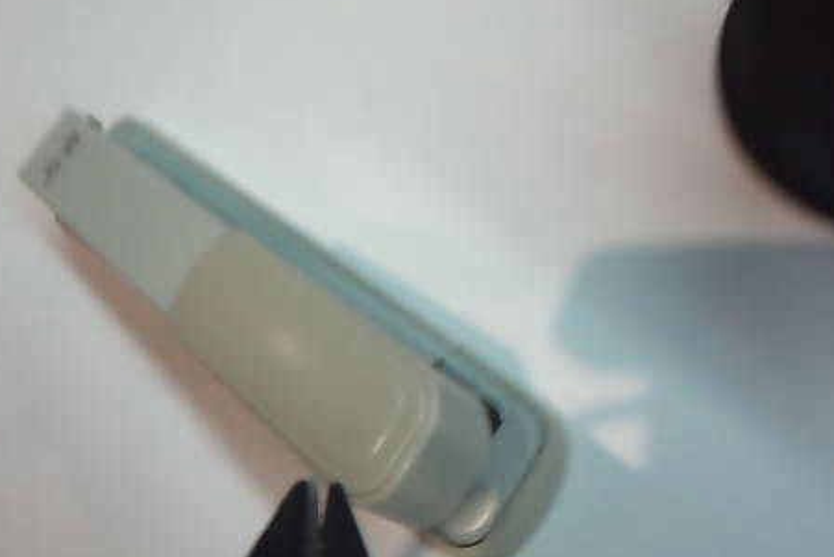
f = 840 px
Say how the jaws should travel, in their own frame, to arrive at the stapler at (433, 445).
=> 0.6 in to the right, 1.5 in down, 1.6 in forward
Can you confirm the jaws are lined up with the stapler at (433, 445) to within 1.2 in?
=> no
